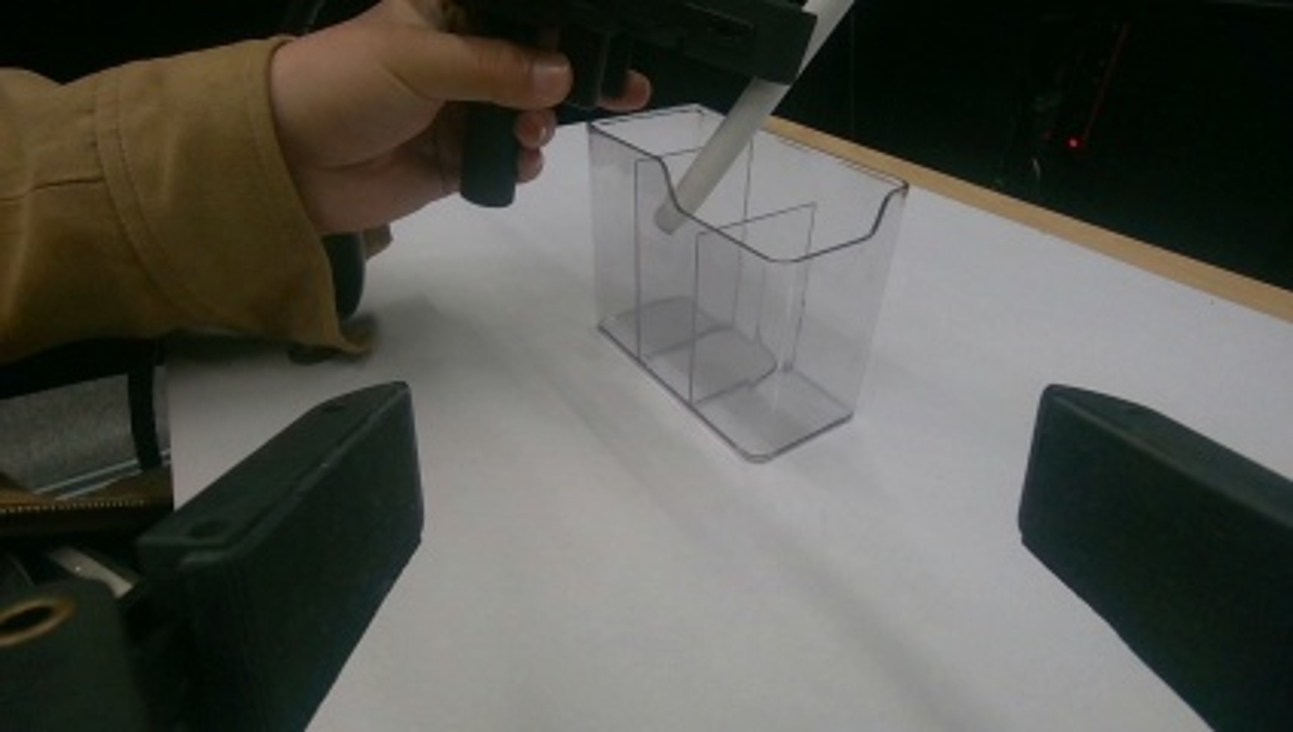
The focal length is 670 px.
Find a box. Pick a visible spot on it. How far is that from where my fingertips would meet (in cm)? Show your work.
Where the fingertips would meet: at (697, 404), depth ~ 11.2 cm
Box: at (739, 297), depth ~ 22.9 cm
Ahead = object depth - fingertip depth = 22.9 - 11.2 = 11.7 cm
Right of the fingertips ~ 2.4 cm
Down from the fingertips ~ -3.0 cm
Straight-line distance = sqrt(ahead**2 + right**2 + down**2) = sqrt(11.7**2 + 2.4**2 + (-3.0)**2) = 12.3 cm
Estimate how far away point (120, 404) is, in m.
1.253
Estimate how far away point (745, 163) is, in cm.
28.6
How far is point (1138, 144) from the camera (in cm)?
172.9
